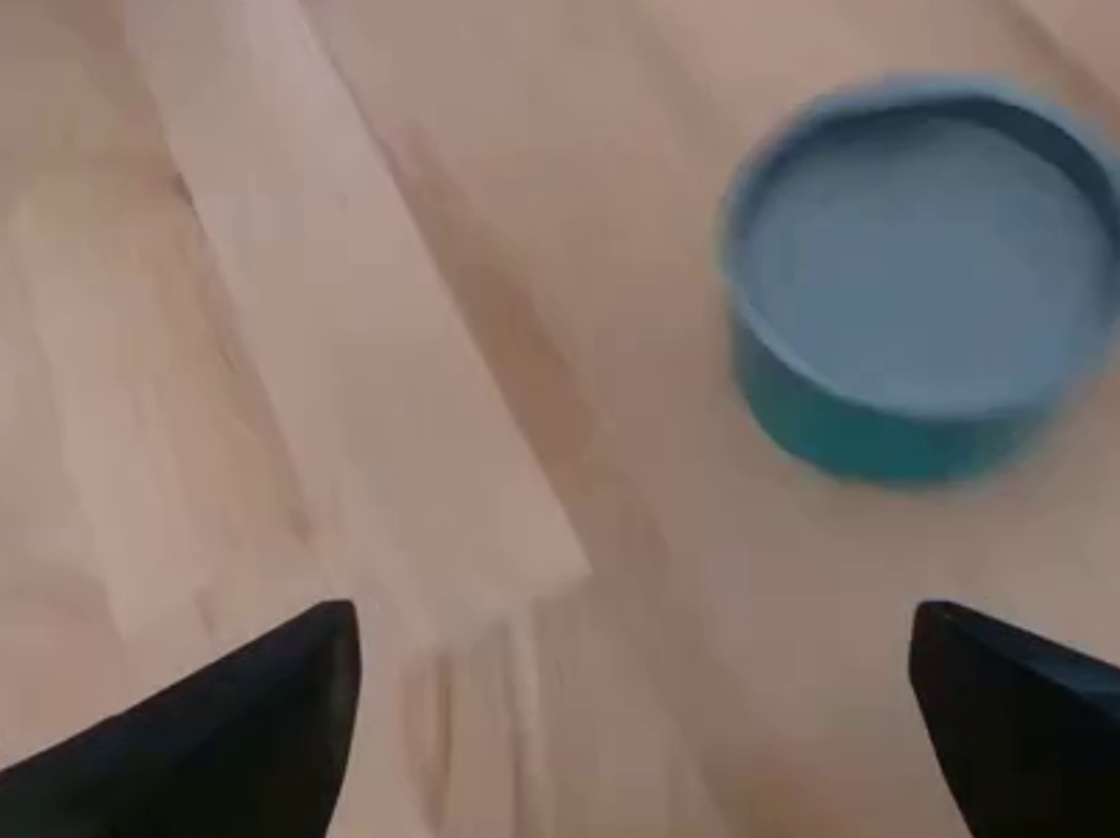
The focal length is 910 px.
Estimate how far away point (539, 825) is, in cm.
15.4
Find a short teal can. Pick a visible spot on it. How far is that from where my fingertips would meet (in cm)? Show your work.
Where the fingertips would meet: pixel (653, 634), depth ~ 10.9 cm
Short teal can: pixel (940, 235), depth ~ 14.7 cm
Ahead = object depth - fingertip depth = 14.7 - 10.9 = 3.8 cm
Right of the fingertips ~ 5.1 cm
Down from the fingertips ~ -5.9 cm
Straight-line distance = sqrt(ahead**2 + right**2 + down**2) = sqrt(3.8**2 + 5.1**2 + (-5.9)**2) = 8.7 cm
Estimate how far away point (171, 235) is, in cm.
21.8
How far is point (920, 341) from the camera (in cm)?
14.2
